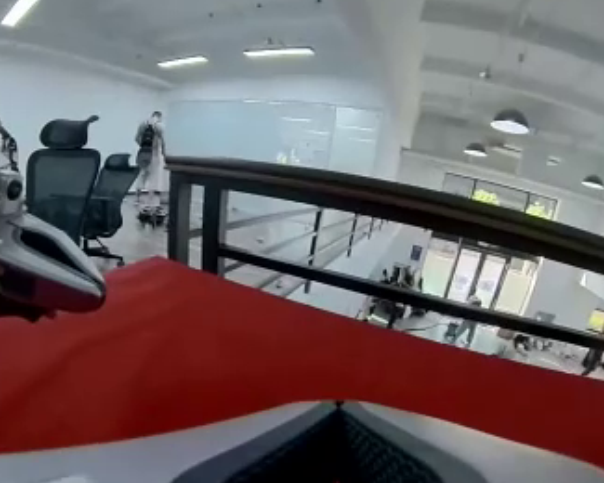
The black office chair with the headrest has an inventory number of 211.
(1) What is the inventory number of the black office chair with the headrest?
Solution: Its inventory number is 211.
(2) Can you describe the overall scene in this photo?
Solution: The view is from an upper level of a bright, white-walled indoor space, with a red covering in the foreground and a dark railing behind it. Office chairs and a standing person are on the left, while a lower floor with people and glass doors can be seen on the right. Part of a robotic-looking device shows at the left edge.
(3) Between the spot at pixel column 108, row 433 and the cloth at column 242, row 342, which is further from where the shot was taken?
Solution: cloth at column 242, row 342
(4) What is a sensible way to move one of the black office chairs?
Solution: Hold the backrest and roll it gently.
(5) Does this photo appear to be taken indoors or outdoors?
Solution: It appears to be taken indoors, under ceiling lights.
(6) Say whether the spot at pixel column 547, row 372 is located less than 20 cm from the camera that shot this. True or false?
Solution: False.
(7) For the log: distance between the cloth at column 242, row 342 and the spot at pixel column 147, row 242, in cm?
Solution: 347.7
